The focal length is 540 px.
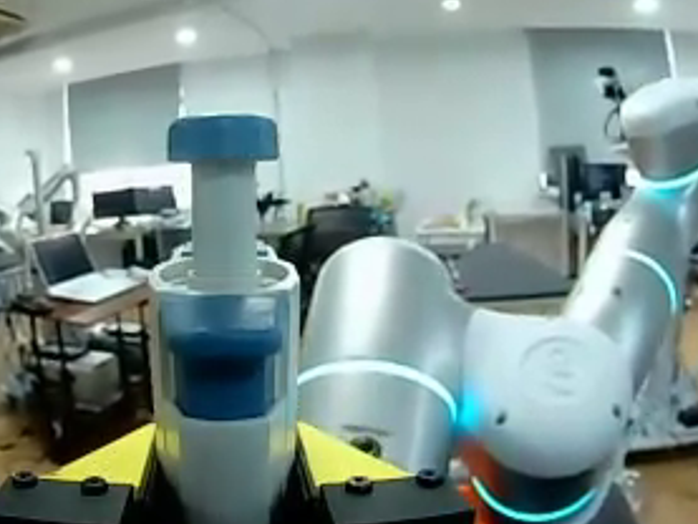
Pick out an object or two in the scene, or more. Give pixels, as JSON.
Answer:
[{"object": "pipette", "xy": [225, 331]}]

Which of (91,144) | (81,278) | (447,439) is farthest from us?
(91,144)

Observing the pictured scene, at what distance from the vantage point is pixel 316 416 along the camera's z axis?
26.6cm

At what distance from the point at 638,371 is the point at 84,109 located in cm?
641.8

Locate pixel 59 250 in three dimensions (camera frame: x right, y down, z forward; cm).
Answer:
(-125.2, -3.9, 209.0)

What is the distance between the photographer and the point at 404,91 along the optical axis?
5111mm

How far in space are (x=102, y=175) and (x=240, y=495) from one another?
6312 millimetres

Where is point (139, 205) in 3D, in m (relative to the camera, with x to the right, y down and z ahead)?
(-2.261, -0.613, 5.489)

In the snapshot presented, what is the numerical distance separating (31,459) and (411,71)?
15.209ft

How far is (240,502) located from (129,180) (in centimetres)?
612.2

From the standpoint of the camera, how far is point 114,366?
2.54 meters

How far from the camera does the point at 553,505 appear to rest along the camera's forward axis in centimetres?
28.9

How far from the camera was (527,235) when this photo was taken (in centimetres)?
513.2

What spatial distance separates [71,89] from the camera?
5513 millimetres

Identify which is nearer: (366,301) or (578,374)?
(578,374)

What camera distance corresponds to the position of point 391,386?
273mm

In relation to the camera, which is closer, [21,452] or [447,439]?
[447,439]

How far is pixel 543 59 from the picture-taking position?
193.70 inches
